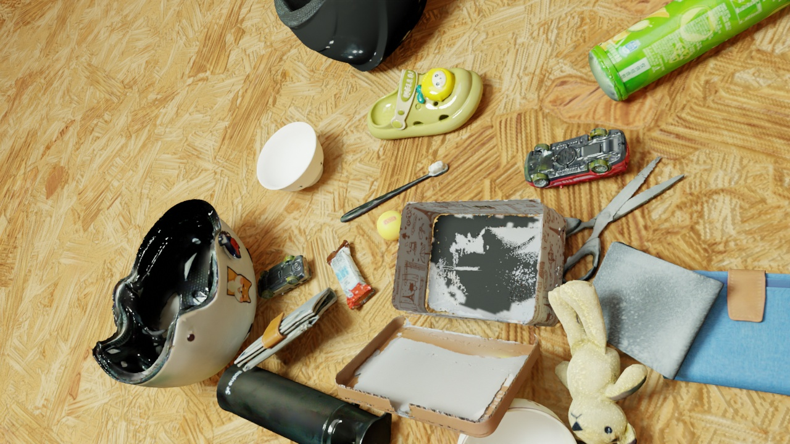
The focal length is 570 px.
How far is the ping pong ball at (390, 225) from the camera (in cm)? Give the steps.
Edges: (389, 210), (389, 241)
True size parallel to the image plane: about 4.1 cm
Size in pixels = 241 - 210 = 31 px
Distance from the camera = focal length * true size / size in pixels = 570 * 4.1 / 31 = 75.4 cm
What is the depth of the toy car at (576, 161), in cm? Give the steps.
Edges: (523, 169), (627, 147)
True size parallel to the image plane: about 12.1 cm
Size in pixels = sqrt((627 - 523)^2 + (169 - 147)^2) = 106 px
Distance from the camera = focal length * true size / size in pixels = 570 * 12.1 / 106 = 65.1 cm
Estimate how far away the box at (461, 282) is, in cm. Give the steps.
Edges: (513, 199), (423, 422)
True size parallel to the image plane: about 25.6 cm
Size in pixels = sqrt((513 - 423)^2 + (422 - 199)^2) = 240 px
Distance from the camera = focal length * true size / size in pixels = 570 * 25.6 / 240 = 60.8 cm
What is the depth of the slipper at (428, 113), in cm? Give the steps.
Edges: (372, 106), (481, 99)
True size parallel to the image plane: about 15.4 cm
Size in pixels = sqrt((481 - 372)^2 + (106 - 99)^2) = 109 px
Distance from the camera = focal length * true size / size in pixels = 570 * 15.4 / 109 = 80.5 cm
